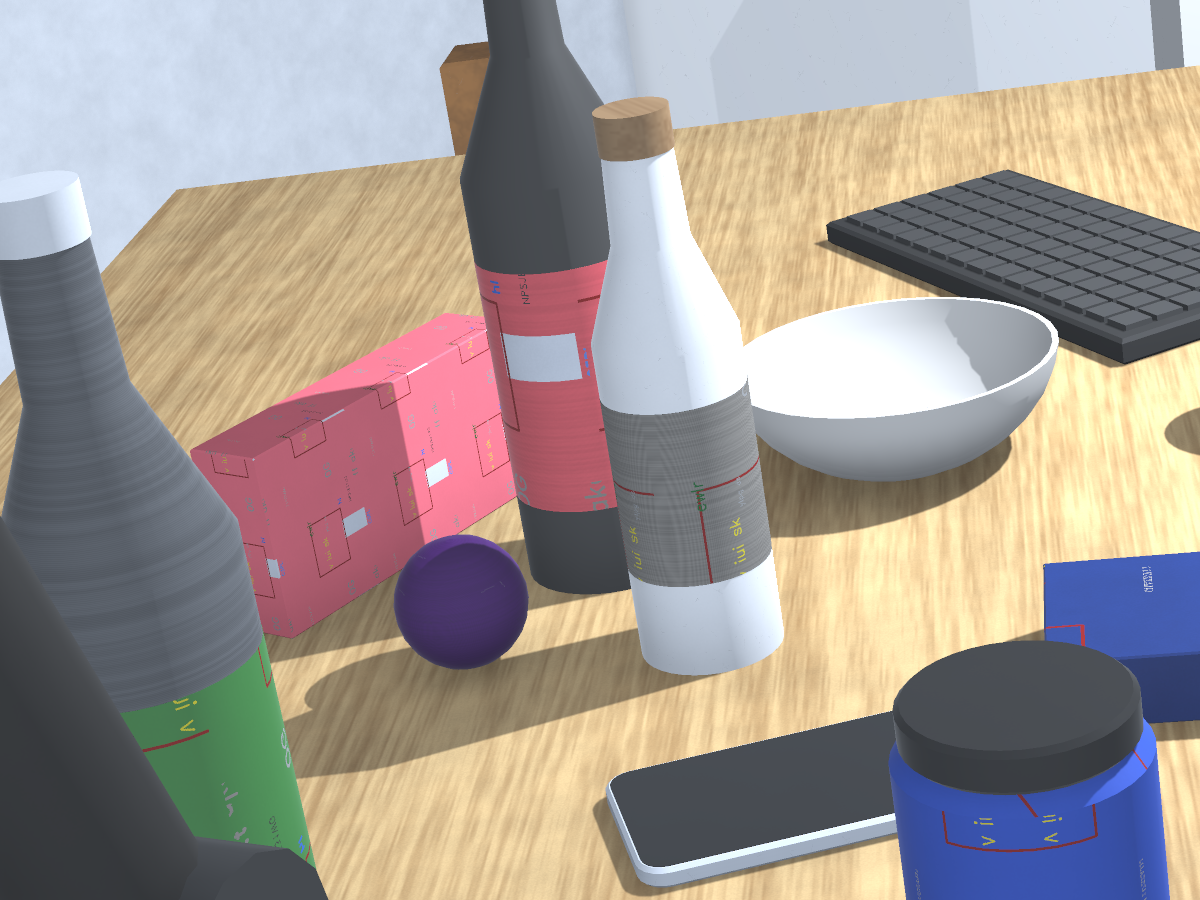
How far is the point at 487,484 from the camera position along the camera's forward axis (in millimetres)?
1264

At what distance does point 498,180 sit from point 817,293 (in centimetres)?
43.1

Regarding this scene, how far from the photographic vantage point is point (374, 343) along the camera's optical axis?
1.539m

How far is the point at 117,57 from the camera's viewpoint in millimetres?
3586

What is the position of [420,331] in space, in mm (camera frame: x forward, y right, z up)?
(1264, -86, 57)

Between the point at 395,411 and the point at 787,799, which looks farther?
the point at 395,411

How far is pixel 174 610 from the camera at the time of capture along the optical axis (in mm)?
769

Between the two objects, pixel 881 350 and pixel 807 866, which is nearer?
pixel 807 866

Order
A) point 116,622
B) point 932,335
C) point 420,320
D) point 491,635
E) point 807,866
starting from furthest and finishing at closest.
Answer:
point 420,320 > point 932,335 > point 491,635 > point 807,866 > point 116,622

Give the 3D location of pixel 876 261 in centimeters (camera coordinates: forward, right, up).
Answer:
(153.2, 16.1, 11.0)

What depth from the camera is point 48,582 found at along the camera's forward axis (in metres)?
0.764

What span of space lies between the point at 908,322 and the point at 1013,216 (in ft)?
0.770

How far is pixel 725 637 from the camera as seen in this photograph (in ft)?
3.502

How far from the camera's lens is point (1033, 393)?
1.200 meters

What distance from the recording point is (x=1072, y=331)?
53.31 inches

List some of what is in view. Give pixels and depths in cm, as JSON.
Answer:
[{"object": "bowl", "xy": [899, 377], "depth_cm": 130.7}, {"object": "jar", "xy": [1027, 778], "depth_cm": 77.3}]

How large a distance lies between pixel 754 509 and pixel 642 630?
7.2cm

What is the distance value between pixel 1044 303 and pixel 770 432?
241mm
